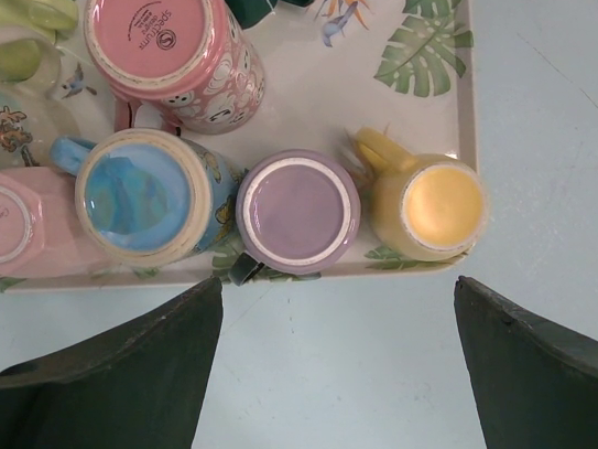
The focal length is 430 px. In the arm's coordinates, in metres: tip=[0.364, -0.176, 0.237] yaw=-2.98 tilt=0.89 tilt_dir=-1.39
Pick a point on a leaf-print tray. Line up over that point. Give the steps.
Leaf-print tray: pixel (377, 56)
Going straight down, the gripper lands at: (348, 258)
Error right in the picture ≈ 0.026 m
Error up in the picture ≈ 0.169 m
Picture right, in the arm's axes = (cos(yaw), sin(yaw)) = (cos(-2.98), sin(-2.98)) = (-0.987, -0.161)
Picture up, in the arm's axes = (-sin(yaw), cos(yaw)) = (0.161, -0.987)
Move = error right × picture right + error up × picture up = 0.026 × (-0.987, -0.161) + 0.169 × (0.161, -0.987) = (0.002, -0.171) m
Goal = tip + move = (0.364, -0.176) + (0.002, -0.171) = (0.366, -0.347) m
Length of the move = √(0.002² + (-0.171)²) = 0.171 m
Already lined up (within 0.02 m)? 0.171 ≥ 0.02, so no
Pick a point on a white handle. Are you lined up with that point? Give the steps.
White handle: pixel (46, 75)
Going straight down, the gripper lands at: (348, 258)
Error right in the picture ≈ -0.241 m
Error up in the picture ≈ 0.151 m
Picture right, in the arm's axes = (cos(yaw), sin(yaw)) = (cos(-2.98), sin(-2.98)) = (-0.987, -0.161)
Picture up, in the arm's axes = (-sin(yaw), cos(yaw)) = (0.161, -0.987)
Move = error right × picture right + error up × picture up = -0.241 × (-0.987, -0.161) + 0.151 × (0.161, -0.987) = (0.262, -0.110) m
Goal = tip + move = (0.364, -0.176) + (0.262, -0.110) = (0.626, -0.286) m
Length of the move = √(0.262² + (-0.110)²) = 0.284 m
Lined up (within 0.02 m)? 0.284 ≥ 0.02, so no
